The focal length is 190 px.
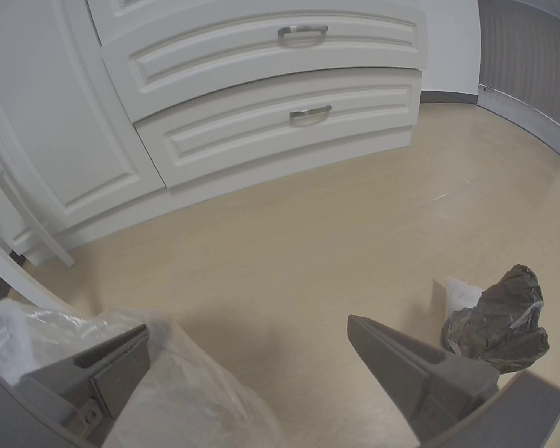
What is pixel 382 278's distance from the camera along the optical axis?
0.29 meters

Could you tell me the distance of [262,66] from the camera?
1.071 ft

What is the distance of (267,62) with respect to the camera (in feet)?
1.06

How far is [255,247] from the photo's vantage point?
37.4 centimetres

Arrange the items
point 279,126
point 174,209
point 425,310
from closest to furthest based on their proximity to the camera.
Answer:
1. point 425,310
2. point 279,126
3. point 174,209

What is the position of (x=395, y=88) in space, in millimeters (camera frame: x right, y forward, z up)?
(338, 441, 378)

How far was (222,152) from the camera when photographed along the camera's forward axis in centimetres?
43.5

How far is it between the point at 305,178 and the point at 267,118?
0.19 metres

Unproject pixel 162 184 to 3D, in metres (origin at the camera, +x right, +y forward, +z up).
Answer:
(-0.301, 0.436, 0.104)

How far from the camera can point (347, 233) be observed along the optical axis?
369 millimetres

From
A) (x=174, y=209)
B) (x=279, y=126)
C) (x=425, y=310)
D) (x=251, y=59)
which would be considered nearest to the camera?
(x=425, y=310)

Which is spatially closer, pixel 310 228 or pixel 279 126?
pixel 310 228

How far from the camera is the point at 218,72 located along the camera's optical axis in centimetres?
31.0

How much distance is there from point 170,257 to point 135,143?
0.28 metres

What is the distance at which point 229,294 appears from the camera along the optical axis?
30.4 centimetres

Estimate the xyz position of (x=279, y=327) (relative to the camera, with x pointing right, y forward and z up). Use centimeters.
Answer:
(0.2, 25.7, -14.9)

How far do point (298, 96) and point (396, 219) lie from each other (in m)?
0.35

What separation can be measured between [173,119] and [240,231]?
291 mm

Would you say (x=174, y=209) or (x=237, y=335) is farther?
(x=174, y=209)

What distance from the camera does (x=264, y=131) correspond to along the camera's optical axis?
0.44 meters

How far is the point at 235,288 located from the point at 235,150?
1.050 ft

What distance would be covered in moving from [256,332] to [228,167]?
1.276 ft

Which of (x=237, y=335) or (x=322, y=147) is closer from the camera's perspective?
(x=237, y=335)
